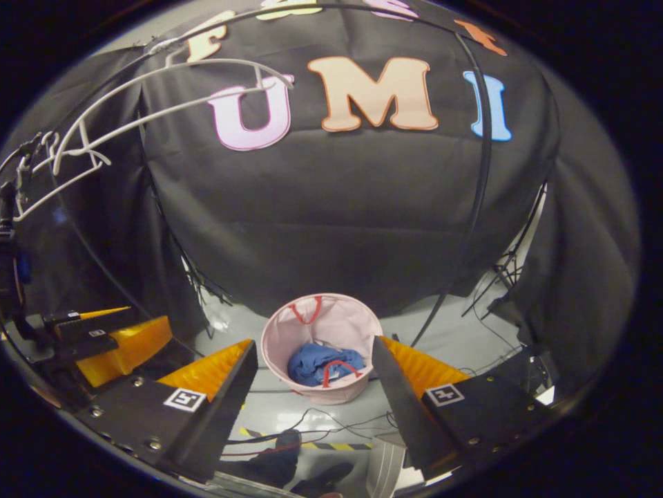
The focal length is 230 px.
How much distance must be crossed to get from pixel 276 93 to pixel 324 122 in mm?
176

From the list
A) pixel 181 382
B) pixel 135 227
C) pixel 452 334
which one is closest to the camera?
pixel 181 382

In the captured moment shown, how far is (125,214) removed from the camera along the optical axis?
1.775 ft

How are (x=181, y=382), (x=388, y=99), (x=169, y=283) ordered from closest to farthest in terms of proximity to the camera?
(x=181, y=382) → (x=388, y=99) → (x=169, y=283)

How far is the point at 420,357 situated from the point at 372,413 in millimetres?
993

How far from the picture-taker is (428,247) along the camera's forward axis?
2.578 ft

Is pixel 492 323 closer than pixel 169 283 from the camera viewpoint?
No

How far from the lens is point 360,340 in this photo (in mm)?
816

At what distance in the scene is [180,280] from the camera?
899 millimetres

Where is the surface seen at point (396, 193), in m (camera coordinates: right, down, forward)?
(0.209, -0.199, 0.665)

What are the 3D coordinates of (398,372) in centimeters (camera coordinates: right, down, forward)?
(3.8, 7.4, 9.8)

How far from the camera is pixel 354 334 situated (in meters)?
0.834

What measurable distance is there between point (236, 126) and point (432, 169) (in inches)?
24.27

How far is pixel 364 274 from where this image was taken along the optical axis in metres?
0.891

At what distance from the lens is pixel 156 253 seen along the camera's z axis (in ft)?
2.420

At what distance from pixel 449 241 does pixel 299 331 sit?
704mm

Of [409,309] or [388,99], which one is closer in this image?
[388,99]

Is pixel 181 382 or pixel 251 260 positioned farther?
pixel 251 260

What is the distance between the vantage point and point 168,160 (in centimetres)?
59.1

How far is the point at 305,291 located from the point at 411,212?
0.590 m

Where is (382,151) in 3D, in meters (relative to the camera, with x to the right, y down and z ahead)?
(0.156, -0.328, 0.591)

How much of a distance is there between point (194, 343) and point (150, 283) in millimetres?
546

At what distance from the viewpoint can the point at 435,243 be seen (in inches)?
30.31
